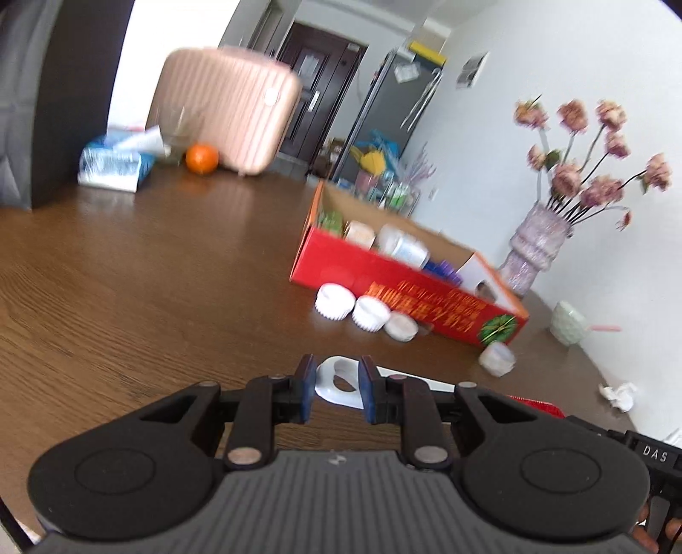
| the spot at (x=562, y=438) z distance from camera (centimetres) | 5.5 |
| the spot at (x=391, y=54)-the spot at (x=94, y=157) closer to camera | spot at (x=94, y=157) |
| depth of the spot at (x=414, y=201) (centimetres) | 218.0 |
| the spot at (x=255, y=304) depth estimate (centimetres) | 29.7 |
